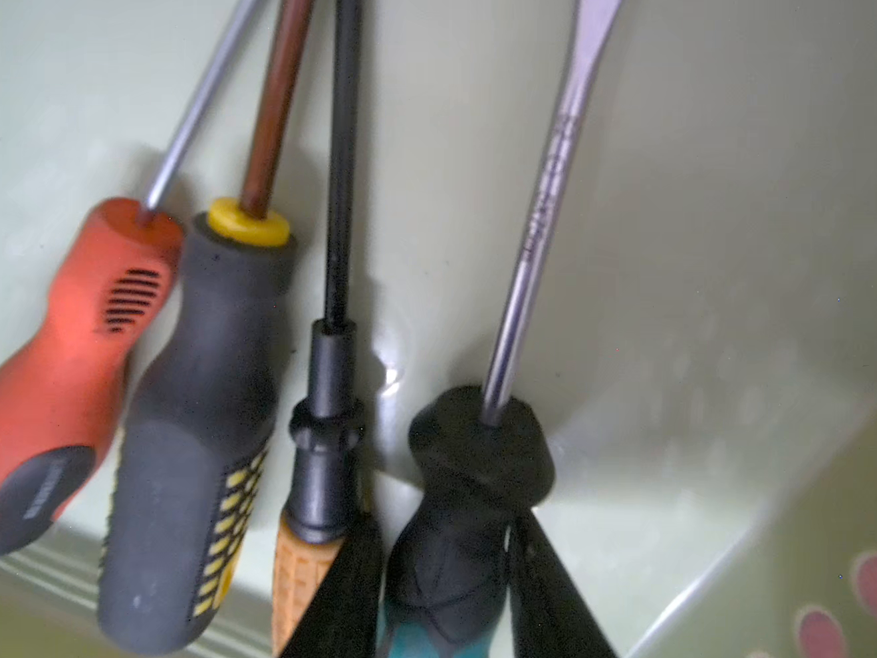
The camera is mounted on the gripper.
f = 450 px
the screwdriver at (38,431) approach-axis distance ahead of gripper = 0.5 cm.
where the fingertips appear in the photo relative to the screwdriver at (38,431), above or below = Below.
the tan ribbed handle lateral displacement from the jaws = 3.2 cm left.
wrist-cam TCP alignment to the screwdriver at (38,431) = 8.5 cm left, 2.3 cm up.
